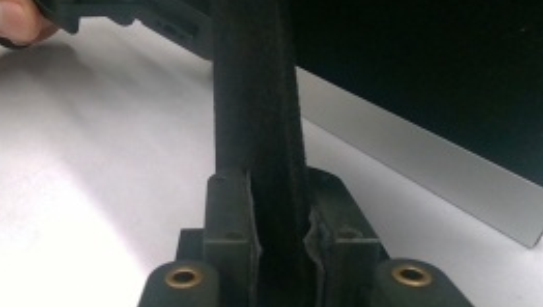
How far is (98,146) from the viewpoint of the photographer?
19.5 centimetres

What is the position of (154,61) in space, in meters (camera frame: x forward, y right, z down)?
(0.234, -0.062, -0.048)

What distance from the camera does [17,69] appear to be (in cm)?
24.4

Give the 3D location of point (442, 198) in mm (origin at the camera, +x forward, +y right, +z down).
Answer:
(160, 58, 16)

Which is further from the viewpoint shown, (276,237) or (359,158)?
(359,158)

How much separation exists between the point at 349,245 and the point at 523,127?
0.258ft

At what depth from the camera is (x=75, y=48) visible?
0.251 metres

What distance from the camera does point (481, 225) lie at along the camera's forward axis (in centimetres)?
15.1

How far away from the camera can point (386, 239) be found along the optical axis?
0.493 feet

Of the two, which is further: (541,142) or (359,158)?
(359,158)

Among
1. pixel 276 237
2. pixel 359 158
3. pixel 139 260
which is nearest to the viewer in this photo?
pixel 276 237

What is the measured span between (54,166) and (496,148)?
0.168 meters

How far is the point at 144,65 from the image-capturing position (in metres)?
0.232

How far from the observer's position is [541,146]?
124 mm

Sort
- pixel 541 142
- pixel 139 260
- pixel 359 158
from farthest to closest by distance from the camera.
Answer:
pixel 359 158, pixel 139 260, pixel 541 142

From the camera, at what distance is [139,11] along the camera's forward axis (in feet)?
0.564

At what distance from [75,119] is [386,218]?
5.84 inches

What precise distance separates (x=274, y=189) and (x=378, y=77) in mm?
78

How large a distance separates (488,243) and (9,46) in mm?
244

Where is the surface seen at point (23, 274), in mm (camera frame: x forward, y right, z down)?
(154, -90, 44)

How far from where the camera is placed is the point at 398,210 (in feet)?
0.517

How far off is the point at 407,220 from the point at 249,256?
0.317ft

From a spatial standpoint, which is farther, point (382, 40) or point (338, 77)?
point (338, 77)
